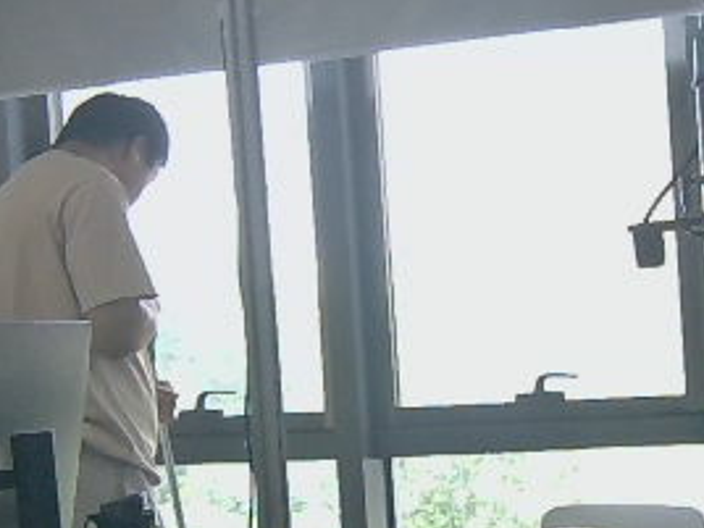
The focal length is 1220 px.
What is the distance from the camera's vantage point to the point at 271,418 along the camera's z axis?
151.3 centimetres

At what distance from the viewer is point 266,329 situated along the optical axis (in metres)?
1.520

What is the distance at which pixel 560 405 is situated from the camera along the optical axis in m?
2.885

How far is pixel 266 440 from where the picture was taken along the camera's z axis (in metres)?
1.509
